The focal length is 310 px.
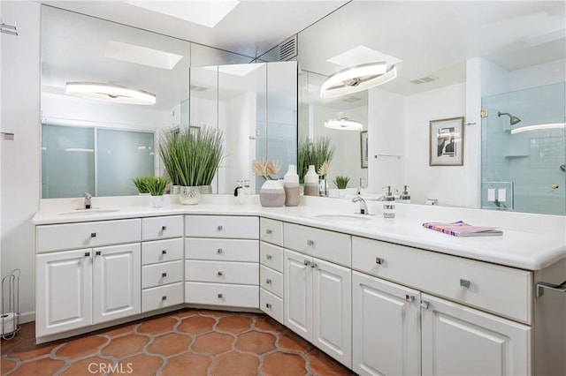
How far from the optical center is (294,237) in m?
2.01

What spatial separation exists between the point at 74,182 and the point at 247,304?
1750mm

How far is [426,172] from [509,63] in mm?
664

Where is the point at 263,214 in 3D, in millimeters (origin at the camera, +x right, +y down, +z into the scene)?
(-143, 203, 2309)

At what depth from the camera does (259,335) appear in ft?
7.05

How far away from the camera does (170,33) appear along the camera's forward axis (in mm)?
2930

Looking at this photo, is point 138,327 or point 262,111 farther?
point 262,111

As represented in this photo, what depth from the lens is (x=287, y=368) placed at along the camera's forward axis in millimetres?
1780

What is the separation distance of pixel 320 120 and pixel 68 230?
6.74ft

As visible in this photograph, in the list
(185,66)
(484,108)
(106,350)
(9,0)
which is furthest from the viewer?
(185,66)

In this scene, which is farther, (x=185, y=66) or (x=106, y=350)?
(x=185, y=66)

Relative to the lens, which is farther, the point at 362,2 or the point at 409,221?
the point at 362,2

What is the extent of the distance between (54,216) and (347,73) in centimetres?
229

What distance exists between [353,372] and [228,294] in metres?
1.10

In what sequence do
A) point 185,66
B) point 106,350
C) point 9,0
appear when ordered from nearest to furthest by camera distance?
1. point 106,350
2. point 9,0
3. point 185,66

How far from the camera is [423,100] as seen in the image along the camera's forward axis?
1.83 meters

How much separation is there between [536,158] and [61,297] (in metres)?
2.80

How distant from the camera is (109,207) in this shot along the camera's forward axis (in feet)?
8.73

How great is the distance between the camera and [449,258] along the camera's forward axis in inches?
46.4

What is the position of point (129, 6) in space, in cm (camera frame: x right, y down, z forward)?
(-124, -147, 248)

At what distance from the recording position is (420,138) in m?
1.86

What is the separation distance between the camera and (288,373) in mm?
1731

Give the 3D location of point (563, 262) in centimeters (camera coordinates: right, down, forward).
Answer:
(105, 28, 115)
